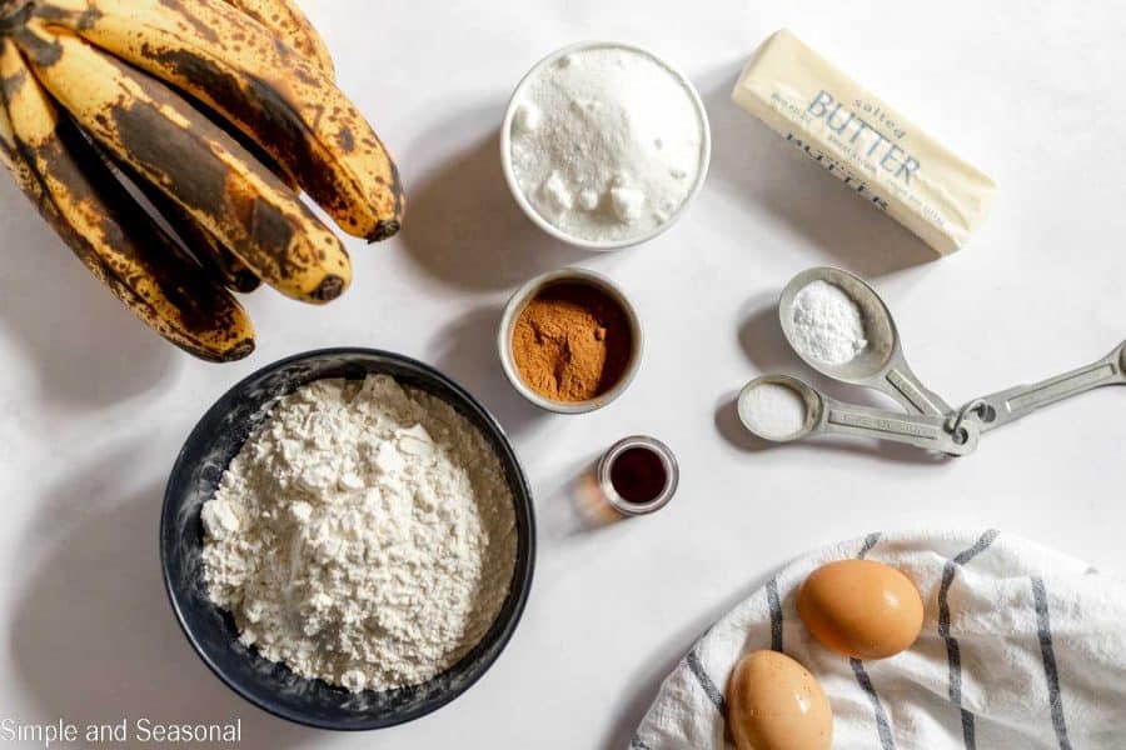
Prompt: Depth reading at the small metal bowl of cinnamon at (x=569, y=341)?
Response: That's 578 millimetres.

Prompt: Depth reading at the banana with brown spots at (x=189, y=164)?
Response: That's 477 millimetres.

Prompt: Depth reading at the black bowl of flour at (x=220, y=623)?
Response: That's 555 millimetres.

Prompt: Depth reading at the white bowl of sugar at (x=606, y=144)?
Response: That's 558 millimetres.

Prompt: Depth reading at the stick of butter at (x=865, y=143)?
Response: That's 587 millimetres.

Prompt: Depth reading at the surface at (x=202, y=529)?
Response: That's 560 millimetres.

